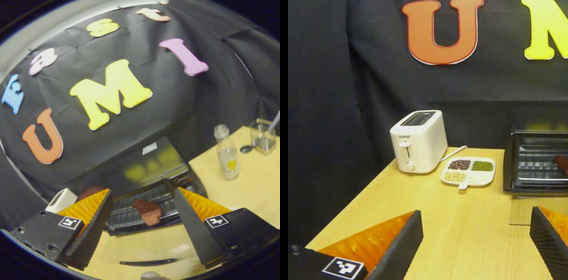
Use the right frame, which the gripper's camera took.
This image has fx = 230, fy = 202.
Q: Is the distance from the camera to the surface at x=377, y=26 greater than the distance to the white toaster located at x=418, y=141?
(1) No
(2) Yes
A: 2
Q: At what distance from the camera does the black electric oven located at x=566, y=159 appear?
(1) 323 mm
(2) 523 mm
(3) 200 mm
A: 2
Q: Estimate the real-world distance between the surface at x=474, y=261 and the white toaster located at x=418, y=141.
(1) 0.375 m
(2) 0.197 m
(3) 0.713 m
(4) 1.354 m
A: 1
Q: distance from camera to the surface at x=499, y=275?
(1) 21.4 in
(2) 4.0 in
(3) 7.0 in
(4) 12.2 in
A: 4
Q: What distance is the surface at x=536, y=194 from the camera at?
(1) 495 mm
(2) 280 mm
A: 1
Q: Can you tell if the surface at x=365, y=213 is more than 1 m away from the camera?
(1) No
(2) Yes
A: 1
